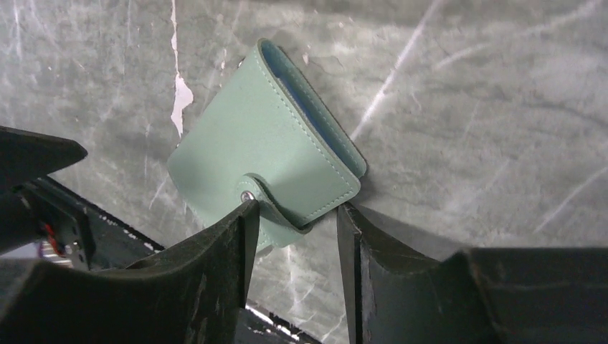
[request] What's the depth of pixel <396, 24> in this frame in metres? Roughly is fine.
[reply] 0.12
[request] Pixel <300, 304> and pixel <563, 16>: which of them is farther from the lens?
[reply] pixel <300, 304>
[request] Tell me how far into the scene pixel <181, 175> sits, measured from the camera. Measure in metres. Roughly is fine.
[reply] 0.19
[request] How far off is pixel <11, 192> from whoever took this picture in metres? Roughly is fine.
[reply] 0.33
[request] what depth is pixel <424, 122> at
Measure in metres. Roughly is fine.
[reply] 0.12
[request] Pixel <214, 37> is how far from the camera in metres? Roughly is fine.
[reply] 0.16
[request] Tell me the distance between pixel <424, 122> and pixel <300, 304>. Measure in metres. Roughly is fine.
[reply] 0.13
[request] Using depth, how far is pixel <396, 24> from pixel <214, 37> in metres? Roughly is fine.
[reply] 0.09
